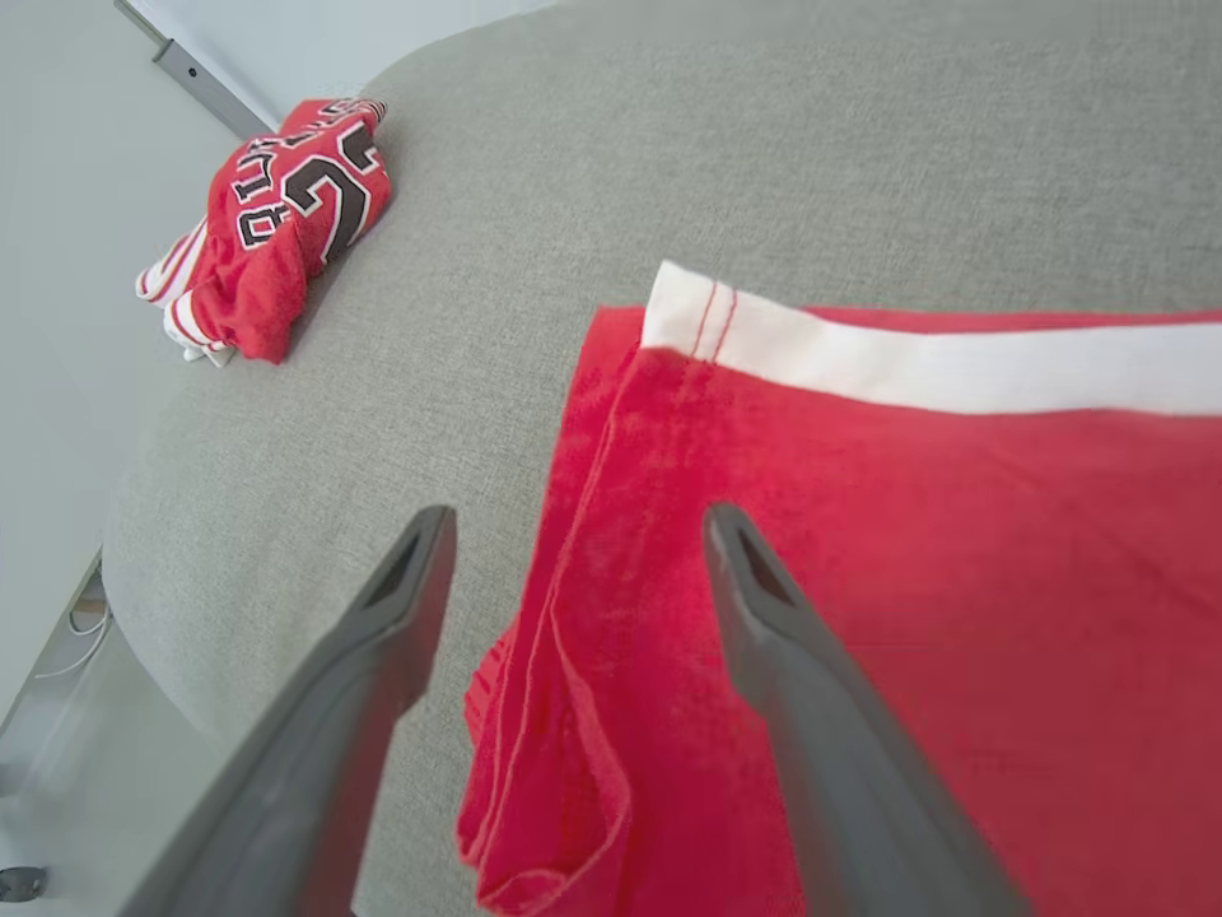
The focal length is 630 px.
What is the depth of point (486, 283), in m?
0.270
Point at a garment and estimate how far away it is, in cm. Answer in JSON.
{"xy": [299, 195], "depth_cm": 32.1}
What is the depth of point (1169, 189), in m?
0.153
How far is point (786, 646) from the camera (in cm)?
7.8
